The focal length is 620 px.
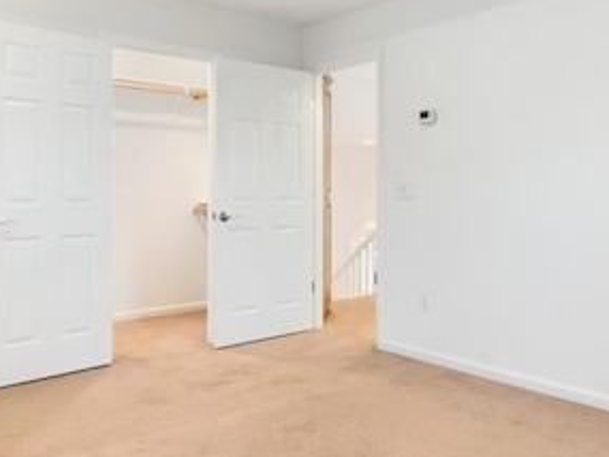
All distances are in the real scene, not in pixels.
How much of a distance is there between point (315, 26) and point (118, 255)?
2539 millimetres

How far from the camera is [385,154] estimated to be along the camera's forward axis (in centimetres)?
428

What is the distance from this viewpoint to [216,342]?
179 inches

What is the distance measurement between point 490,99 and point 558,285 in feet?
3.79

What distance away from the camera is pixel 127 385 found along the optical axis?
3820 mm

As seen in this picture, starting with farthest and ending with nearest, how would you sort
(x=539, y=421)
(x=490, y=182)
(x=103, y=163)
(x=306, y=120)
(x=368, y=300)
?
(x=368, y=300) > (x=306, y=120) > (x=103, y=163) > (x=490, y=182) > (x=539, y=421)

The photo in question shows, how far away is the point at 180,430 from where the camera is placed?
3054 mm

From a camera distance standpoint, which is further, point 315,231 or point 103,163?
point 315,231

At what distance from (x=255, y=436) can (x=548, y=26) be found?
2.53 m

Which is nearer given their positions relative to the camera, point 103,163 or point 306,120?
point 103,163

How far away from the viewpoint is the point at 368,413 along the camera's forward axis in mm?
3120

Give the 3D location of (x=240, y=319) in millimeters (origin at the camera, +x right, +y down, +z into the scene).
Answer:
(-415, 636, 4625)

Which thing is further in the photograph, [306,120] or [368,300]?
[368,300]

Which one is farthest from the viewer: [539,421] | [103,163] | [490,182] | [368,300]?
[368,300]

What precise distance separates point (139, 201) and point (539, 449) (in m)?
4.16

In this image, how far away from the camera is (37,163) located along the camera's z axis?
3.96 metres

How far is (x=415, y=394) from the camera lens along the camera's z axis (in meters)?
3.37

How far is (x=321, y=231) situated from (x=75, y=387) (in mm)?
2041

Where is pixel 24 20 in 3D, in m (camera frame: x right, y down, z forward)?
(-1.61, -1.25, 3.98)

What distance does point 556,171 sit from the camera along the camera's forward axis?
3.12m

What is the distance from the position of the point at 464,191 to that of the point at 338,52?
1.64 meters

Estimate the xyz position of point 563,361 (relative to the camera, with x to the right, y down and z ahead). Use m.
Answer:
(1.38, 0.71, 3.13)

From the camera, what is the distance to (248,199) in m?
4.65
